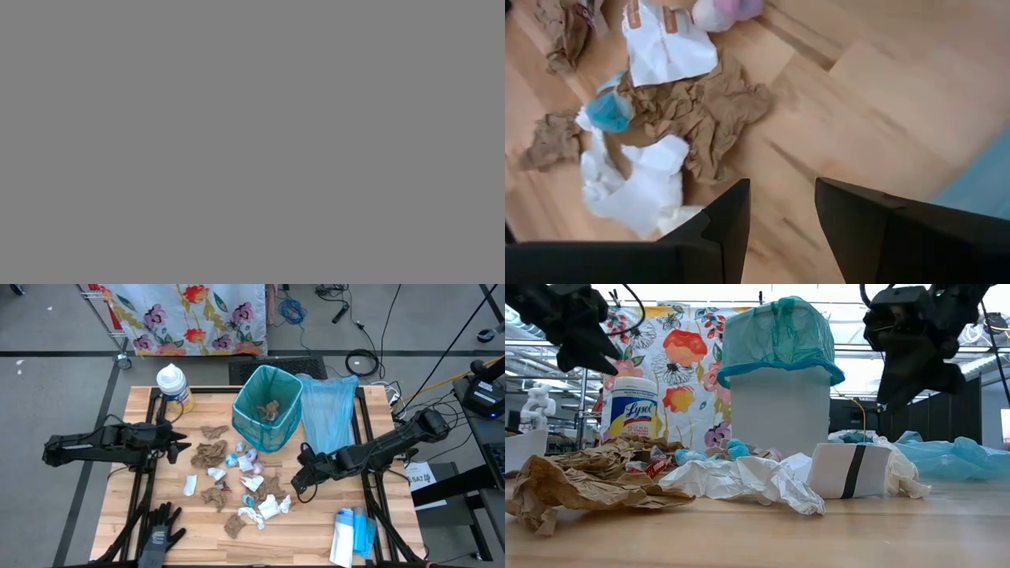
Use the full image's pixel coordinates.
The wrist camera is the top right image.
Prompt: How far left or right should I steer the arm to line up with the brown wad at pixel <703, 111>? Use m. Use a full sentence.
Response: In the left-right direction, the brown wad at pixel <703, 111> is displaced from the claw by 0.058m to the left.

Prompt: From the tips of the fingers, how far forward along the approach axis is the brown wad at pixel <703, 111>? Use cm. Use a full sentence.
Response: The approach depth from the fingertips to the brown wad at pixel <703, 111> is about 11.7cm.

